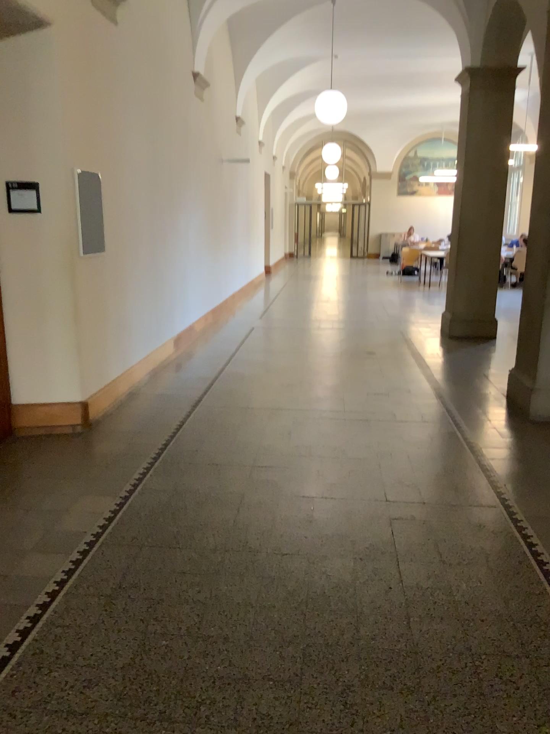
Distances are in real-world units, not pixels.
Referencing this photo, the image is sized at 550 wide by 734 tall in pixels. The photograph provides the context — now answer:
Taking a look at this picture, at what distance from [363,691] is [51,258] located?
3.32 meters

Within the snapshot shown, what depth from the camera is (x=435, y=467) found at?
12.8 feet

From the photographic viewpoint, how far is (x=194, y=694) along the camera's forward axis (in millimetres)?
2010

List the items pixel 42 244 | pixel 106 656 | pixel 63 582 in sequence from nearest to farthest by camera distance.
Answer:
1. pixel 106 656
2. pixel 63 582
3. pixel 42 244

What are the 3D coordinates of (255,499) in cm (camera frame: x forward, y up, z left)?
(344, -79, 11)

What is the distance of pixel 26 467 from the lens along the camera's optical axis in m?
3.82

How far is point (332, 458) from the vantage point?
4.03 metres

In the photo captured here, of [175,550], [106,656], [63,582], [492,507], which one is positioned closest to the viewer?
[106,656]

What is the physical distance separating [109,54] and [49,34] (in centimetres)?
88

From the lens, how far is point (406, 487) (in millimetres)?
3600

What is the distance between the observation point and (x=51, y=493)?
3477 millimetres

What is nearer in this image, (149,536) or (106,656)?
(106,656)

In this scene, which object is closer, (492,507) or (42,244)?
(492,507)

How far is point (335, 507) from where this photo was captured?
132 inches

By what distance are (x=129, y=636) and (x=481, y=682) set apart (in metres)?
1.27

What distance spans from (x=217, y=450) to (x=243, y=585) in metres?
1.59

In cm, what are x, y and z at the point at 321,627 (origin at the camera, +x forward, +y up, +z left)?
(234, -103, -18)

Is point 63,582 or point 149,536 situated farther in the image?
point 149,536

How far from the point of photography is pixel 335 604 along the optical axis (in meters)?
2.48

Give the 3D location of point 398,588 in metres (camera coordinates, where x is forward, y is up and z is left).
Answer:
(2.60, -0.98, -0.53)

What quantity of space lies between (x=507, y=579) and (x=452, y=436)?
1846mm

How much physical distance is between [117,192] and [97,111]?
2.03 feet

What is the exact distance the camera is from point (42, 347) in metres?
4.31
